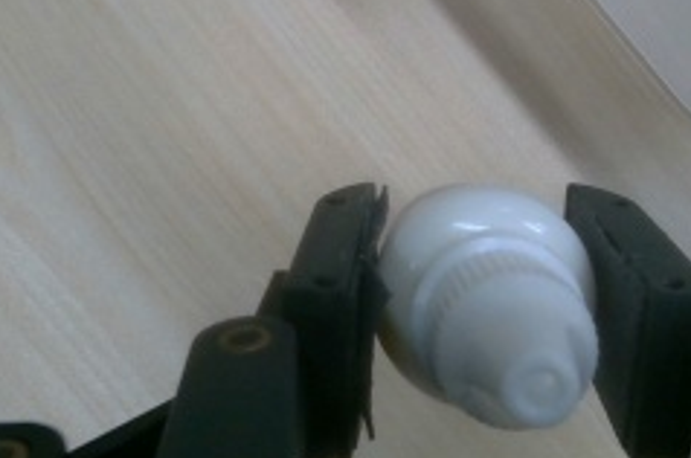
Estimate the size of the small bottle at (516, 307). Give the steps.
True size ≈ 2.6 cm
Edge pixels: (387, 307), (590, 307)
Apparent size = 590 − 387 = 203 px
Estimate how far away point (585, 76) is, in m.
0.177
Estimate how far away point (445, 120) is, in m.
0.175
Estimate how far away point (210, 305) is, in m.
0.171
